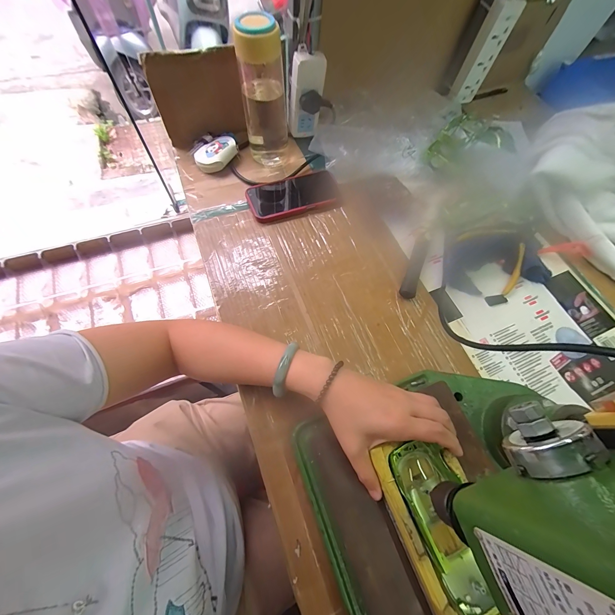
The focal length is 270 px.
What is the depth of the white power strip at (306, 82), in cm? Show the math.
Edge pixels: (306, 48), (296, 137)
True size ~ 16.6 cm
Size in the image = sqrt((306 - 296)**2 + (137 - 48)**2) = 90 px
Depth = focal length * true size / size in the image = 270 * 16.6 / 90 = 49.8 cm
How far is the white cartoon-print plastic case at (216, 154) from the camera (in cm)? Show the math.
Edge pixels: (197, 166), (236, 144)
True size ~ 8.4 cm
Size in the image = sqrt((236 - 197)**2 + (166 - 144)**2) = 45 px
Depth = focal length * true size / size in the image = 270 * 8.4 / 45 = 50.4 cm
